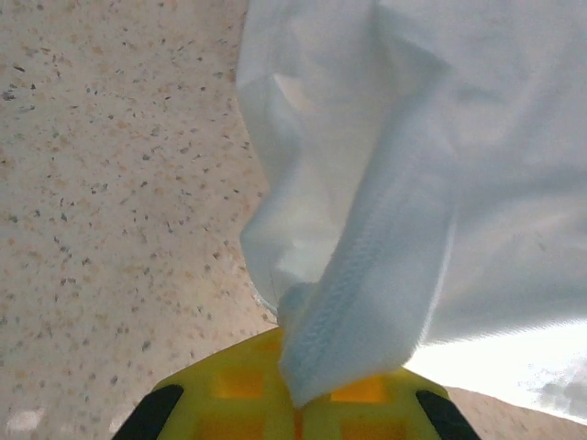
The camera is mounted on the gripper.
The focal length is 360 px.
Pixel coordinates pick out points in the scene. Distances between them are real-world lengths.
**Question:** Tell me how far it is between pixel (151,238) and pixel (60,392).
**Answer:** roughly 72 millimetres

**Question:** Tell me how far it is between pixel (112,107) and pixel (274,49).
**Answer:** roughly 76 millimetres

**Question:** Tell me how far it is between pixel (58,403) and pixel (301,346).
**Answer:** roughly 131 millimetres

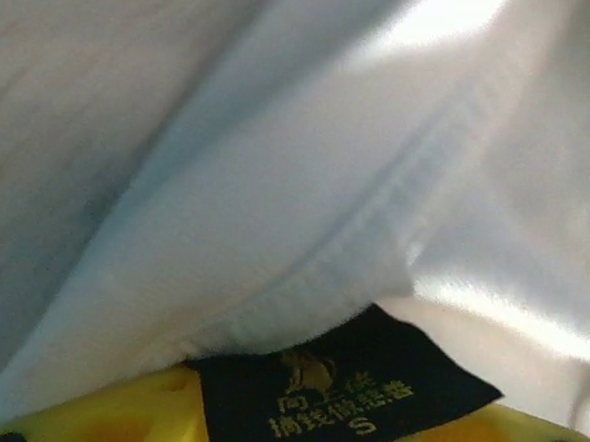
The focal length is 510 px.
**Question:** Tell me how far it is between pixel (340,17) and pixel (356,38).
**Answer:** roughly 6 millimetres

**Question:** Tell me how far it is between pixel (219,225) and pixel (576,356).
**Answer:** roughly 127 millimetres

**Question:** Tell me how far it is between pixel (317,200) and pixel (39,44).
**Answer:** roughly 61 millimetres

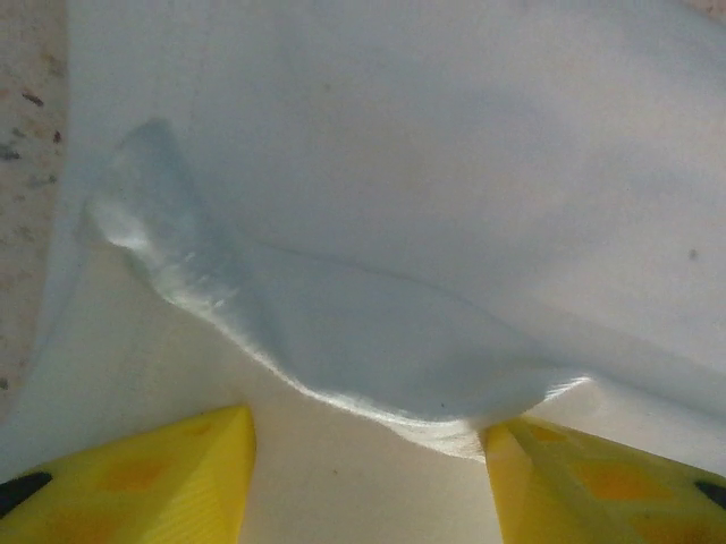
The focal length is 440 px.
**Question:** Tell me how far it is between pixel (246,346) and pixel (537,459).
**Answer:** roughly 63 millimetres

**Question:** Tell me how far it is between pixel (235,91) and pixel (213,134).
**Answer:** roughly 10 millimetres

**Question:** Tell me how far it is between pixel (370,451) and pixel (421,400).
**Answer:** roughly 20 millimetres

